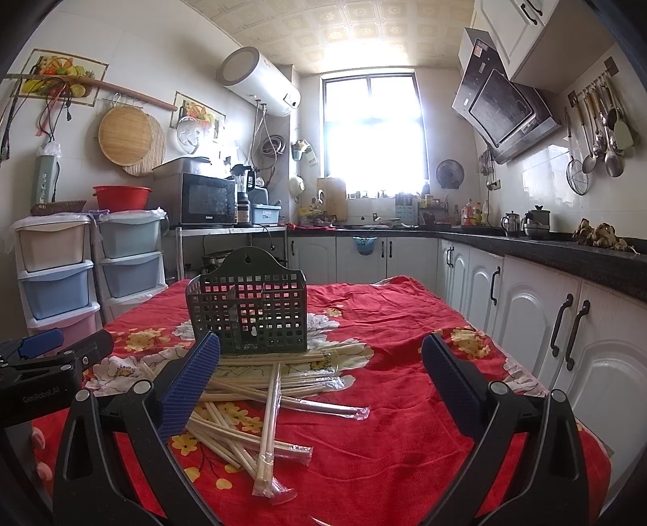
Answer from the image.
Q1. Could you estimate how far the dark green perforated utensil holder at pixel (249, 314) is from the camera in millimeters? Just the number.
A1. 338

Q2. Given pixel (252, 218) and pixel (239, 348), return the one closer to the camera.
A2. pixel (239, 348)

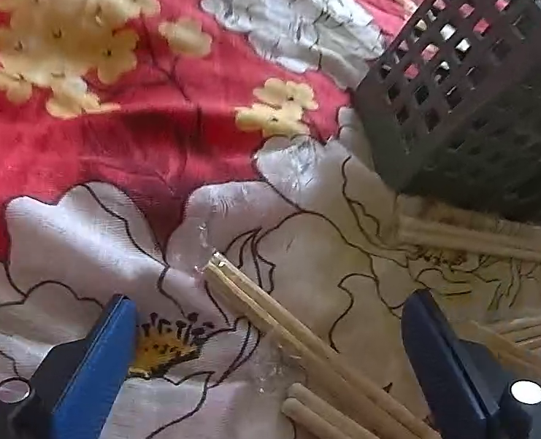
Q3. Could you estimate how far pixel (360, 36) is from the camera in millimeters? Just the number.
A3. 236

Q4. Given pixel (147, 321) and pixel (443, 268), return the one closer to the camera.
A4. pixel (147, 321)

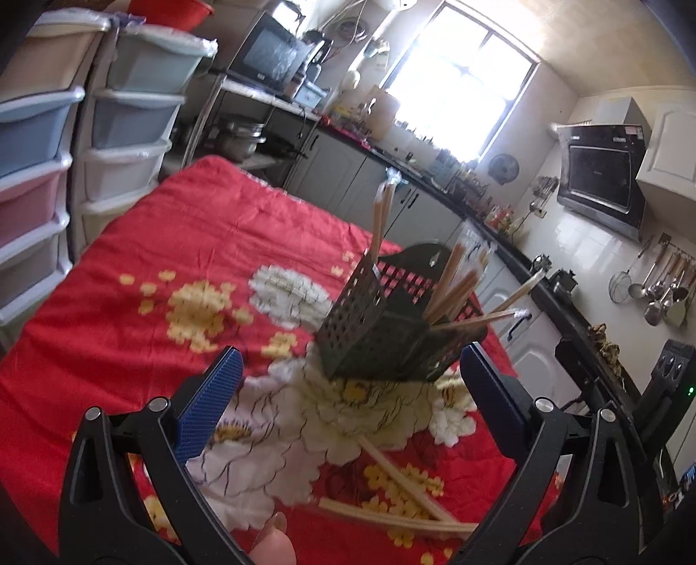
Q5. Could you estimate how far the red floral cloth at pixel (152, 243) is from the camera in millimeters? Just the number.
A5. 257

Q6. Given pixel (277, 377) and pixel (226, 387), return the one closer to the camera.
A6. pixel (226, 387)

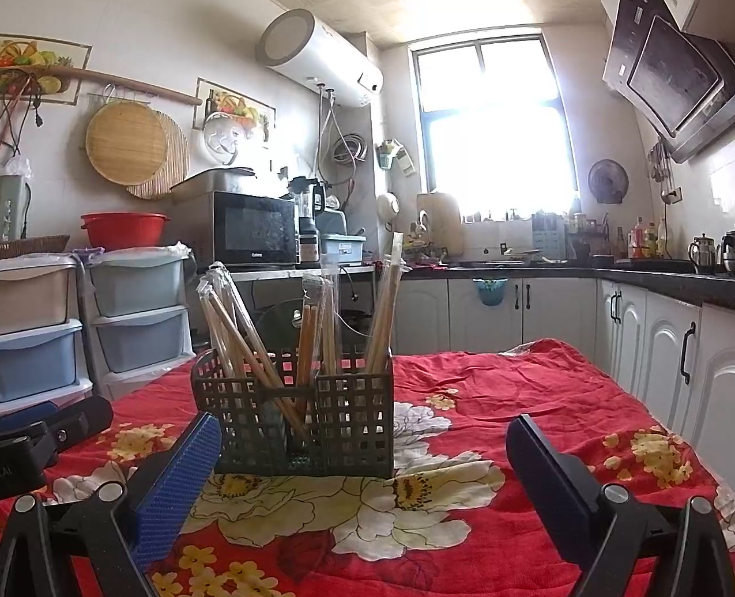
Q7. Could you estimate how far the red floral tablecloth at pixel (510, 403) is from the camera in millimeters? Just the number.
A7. 410

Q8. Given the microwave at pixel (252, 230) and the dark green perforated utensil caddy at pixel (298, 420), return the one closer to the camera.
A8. dark green perforated utensil caddy

